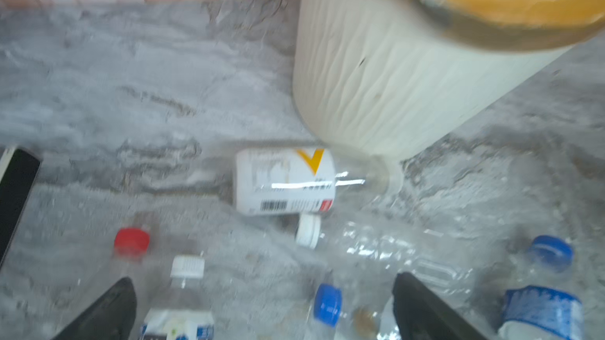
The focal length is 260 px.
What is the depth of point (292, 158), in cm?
27.2
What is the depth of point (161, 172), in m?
0.330
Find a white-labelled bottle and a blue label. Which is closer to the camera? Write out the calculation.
White-labelled bottle: pixel (286, 180), depth ~ 26.1 cm
Blue label: pixel (544, 307), depth ~ 23.1 cm
Depths: 23.1 < 26.1
Closer to the camera: blue label
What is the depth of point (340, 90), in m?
0.263
